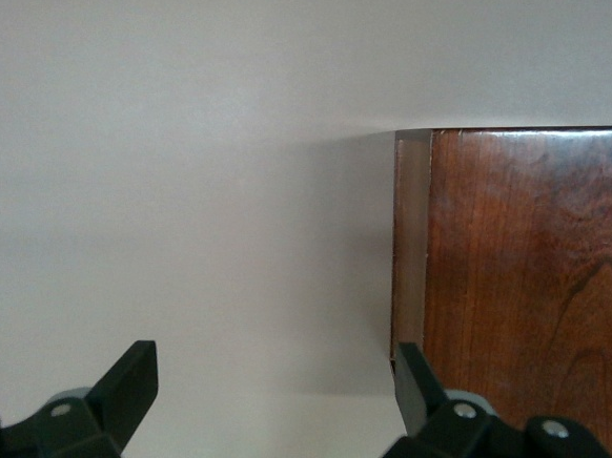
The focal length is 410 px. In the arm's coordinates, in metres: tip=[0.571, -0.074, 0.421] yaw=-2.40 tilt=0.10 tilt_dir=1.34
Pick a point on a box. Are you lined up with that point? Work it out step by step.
Box: pixel (530, 269)
Spot straight below the gripper: (319, 211)
Error right in the picture ≈ 0.199 m
Error up in the picture ≈ -0.025 m
Picture right, in the arm's axes = (cos(yaw), sin(yaw)) = (cos(-2.40), sin(-2.40)) = (-0.737, -0.675)
Picture up, in the arm's axes = (-sin(yaw), cos(yaw)) = (0.675, -0.737)
Move = error right · picture right + error up · picture up = 0.199 · (-0.737, -0.675) + (-0.025) · (0.675, -0.737) = (-0.164, -0.116) m
New position = tip + move = (0.571, -0.074) + (-0.164, -0.116) = (0.407, -0.190) m
Distance to move = √((-0.164)² + (-0.116)²) = 0.201 m
Lined up (within 0.02 m)? 0.201 ≥ 0.02, so no
